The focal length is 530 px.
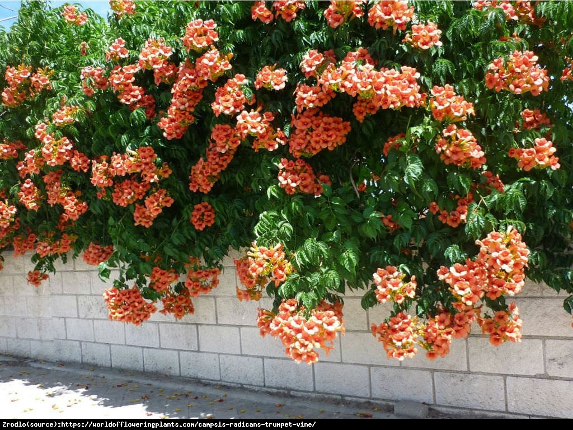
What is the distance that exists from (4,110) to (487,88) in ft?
12.8

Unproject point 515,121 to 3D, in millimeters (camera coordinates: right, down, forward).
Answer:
(1136, -466, 2645)

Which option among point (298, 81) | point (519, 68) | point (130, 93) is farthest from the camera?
point (130, 93)

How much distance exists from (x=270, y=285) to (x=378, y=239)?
2.17 ft

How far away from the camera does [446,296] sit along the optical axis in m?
2.69

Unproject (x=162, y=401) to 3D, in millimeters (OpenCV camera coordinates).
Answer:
(-889, 1339, 3818)

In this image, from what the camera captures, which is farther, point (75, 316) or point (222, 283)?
point (75, 316)

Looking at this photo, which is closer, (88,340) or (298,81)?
(298,81)

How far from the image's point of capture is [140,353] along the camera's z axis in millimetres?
4527

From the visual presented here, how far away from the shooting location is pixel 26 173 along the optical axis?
4398mm

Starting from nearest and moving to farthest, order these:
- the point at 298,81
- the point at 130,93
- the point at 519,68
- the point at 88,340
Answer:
the point at 519,68
the point at 298,81
the point at 130,93
the point at 88,340

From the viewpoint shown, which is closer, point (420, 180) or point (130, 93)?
point (420, 180)

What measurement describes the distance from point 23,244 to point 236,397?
2519 mm

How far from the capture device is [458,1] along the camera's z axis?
2811mm

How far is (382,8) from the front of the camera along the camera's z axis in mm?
2549

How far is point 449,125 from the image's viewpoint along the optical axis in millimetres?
2582

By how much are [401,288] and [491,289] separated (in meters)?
0.41

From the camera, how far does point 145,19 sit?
12.0ft

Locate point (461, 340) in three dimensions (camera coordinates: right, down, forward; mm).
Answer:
(1030, 734, 3123)

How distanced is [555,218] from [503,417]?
48.3 inches

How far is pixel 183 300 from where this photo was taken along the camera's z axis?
3980mm

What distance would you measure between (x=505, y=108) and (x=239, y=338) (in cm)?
243

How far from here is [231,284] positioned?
395 centimetres
